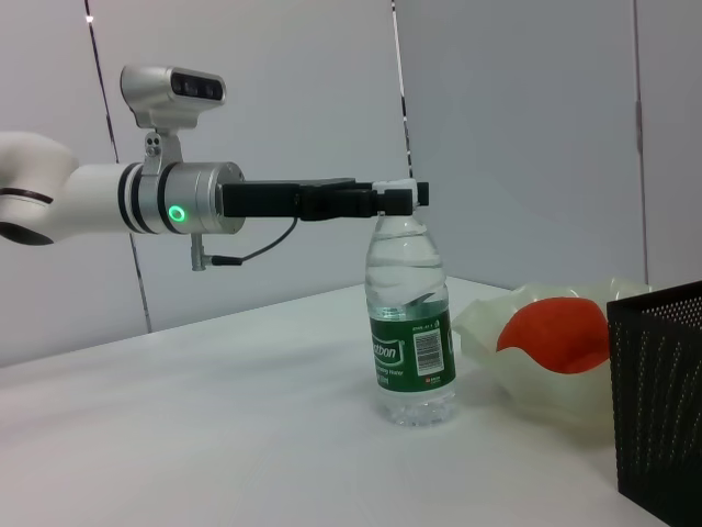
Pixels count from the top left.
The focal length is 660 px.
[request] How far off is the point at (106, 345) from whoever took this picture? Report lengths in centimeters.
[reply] 82.5cm.
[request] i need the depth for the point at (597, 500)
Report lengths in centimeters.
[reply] 37.1cm.
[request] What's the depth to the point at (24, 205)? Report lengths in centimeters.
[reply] 52.1cm.
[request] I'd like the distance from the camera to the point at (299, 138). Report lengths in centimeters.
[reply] 92.1cm.
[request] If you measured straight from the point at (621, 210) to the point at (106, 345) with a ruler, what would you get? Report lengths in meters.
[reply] 0.613m.
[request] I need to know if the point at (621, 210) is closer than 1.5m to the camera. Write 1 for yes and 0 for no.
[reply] 1
